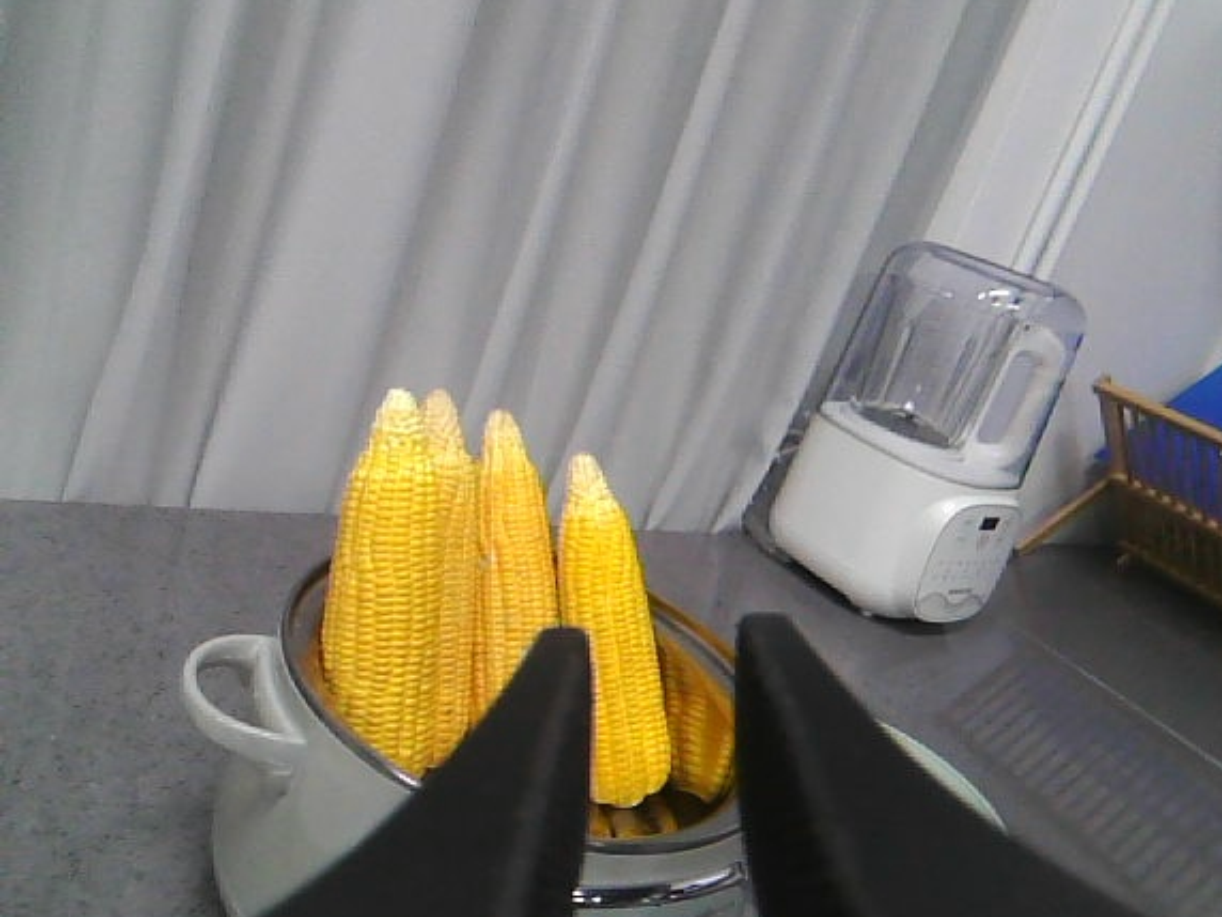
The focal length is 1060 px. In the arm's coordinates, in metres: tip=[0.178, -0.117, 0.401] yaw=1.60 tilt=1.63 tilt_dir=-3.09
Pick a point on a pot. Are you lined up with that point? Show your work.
Pot: pixel (306, 789)
Where the gripper would land if lowered straight down: (611, 812)
Gap right in the picture ≈ -0.056 m
Gap up in the picture ≈ 0.234 m
Picture right, in the arm's axes = (cos(yaw), sin(yaw)) = (cos(1.60), sin(1.60)) = (-0.029, 1.000)
Picture up, in the arm's axes = (-sin(yaw), cos(yaw)) = (-1.000, -0.029)
Move = gap right · picture right + gap up · picture up = -0.056 · (-0.029, 1.000) + 0.234 · (-1.000, -0.029) = (-0.232, -0.063) m
Goal = tip + move = (0.178, -0.117) + (-0.232, -0.063) = (-0.054, -0.180) m
Distance to move = √((-0.232)² + (-0.063)²) = 0.240 m
Lined up (within 0.02 m)? 0.240 ≥ 0.02, so no
